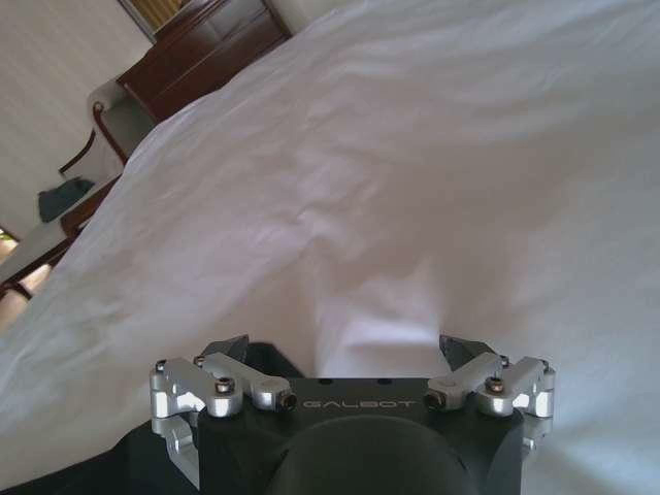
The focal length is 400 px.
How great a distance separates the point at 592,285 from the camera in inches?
7.10

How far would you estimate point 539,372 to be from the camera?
0.450 ft

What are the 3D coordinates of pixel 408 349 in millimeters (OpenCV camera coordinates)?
(46, 54, 222)

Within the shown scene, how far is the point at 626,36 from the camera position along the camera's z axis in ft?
1.006

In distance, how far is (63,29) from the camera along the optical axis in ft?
9.532

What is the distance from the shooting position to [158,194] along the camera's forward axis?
76.0 centimetres

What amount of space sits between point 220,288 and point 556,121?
323mm

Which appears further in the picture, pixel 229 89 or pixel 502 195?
pixel 229 89

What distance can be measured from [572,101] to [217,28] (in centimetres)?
277.7

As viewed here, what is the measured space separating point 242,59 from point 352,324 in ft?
9.230

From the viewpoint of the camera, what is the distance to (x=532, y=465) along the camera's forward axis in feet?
0.499

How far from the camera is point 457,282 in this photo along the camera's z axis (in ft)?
0.763

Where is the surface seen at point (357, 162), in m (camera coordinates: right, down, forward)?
(0.033, -0.092, 0.417)

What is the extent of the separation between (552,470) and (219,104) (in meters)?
1.107

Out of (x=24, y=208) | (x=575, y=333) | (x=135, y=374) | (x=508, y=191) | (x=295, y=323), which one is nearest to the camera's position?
(x=575, y=333)

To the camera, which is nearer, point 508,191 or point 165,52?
point 508,191

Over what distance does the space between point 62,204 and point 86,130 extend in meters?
0.644

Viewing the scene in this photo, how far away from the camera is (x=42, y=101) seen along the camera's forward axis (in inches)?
124.90

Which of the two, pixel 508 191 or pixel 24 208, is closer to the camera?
pixel 508 191

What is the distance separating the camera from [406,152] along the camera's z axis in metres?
0.380

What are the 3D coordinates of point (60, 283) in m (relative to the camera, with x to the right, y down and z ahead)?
(-0.484, 0.057, 0.735)

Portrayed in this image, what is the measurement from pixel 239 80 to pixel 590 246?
1138 mm

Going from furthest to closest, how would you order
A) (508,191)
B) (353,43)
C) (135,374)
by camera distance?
(353,43), (135,374), (508,191)
